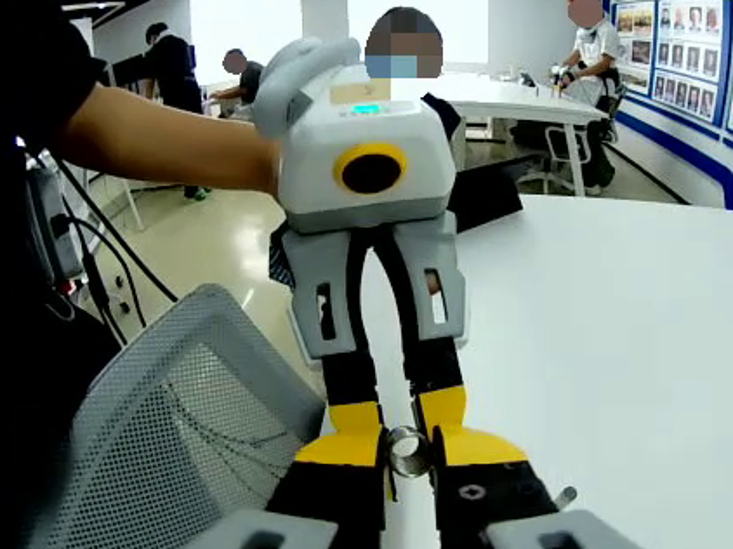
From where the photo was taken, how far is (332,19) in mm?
3701

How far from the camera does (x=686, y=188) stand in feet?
6.950

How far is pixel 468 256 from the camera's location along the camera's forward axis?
54.0 cm

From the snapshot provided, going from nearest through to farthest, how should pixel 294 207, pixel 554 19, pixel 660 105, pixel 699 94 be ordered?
pixel 294 207, pixel 699 94, pixel 660 105, pixel 554 19

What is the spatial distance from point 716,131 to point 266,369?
314.6 cm

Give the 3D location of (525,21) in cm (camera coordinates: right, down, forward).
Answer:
(179.4, -299.9, 327.7)

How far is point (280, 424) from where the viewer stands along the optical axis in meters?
0.319

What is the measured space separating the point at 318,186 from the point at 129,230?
129.70 inches

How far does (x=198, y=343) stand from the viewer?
0.264 m

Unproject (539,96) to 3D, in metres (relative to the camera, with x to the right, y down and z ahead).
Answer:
(1.159, -1.224, 2.096)

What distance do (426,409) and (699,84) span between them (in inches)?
131.63

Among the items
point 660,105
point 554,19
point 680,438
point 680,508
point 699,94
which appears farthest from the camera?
point 554,19

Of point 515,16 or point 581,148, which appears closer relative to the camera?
point 581,148

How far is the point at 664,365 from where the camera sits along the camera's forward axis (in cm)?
31.1

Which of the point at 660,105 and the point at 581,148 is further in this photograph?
the point at 660,105

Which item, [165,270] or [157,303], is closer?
[157,303]

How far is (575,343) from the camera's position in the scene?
1.210 ft

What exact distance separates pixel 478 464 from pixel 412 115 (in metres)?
0.113

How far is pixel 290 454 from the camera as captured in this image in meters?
0.314

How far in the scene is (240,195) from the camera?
299.9 cm

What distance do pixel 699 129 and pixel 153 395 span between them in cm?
340.1

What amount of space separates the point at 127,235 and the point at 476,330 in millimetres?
3085

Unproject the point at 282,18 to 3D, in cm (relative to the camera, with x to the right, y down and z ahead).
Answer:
(-118.5, -320.4, 375.3)
